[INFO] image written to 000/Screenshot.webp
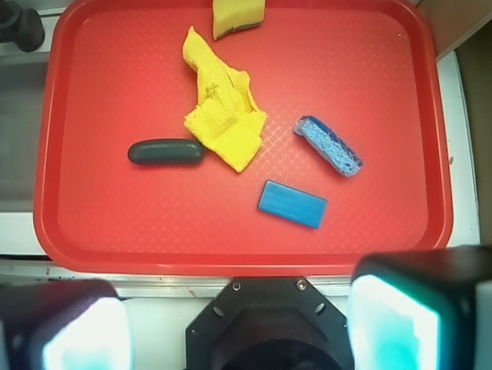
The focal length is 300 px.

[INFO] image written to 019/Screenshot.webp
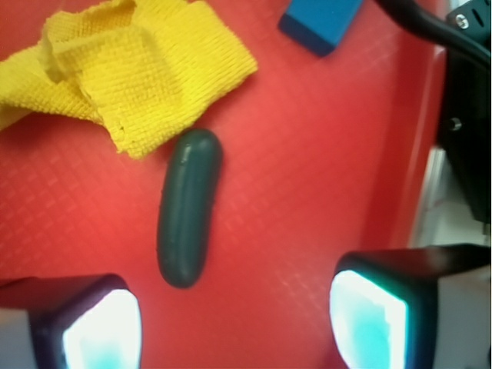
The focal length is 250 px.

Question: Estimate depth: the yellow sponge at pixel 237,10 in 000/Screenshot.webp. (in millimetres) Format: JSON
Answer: {"result_mm": 290}

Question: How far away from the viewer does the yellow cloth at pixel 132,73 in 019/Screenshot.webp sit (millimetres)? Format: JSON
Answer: {"result_mm": 83}

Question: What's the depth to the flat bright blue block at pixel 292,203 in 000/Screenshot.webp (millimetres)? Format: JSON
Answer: {"result_mm": 282}

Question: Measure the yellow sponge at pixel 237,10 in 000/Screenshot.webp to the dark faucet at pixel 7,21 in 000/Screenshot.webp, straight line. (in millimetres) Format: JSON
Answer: {"result_mm": 225}

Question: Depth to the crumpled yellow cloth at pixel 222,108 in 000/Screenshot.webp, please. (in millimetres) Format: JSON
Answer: {"result_mm": 254}

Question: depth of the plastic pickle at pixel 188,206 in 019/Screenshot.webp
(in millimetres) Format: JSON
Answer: {"result_mm": 114}

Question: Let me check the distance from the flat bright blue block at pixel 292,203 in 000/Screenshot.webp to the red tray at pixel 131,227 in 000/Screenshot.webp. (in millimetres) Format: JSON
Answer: {"result_mm": 158}

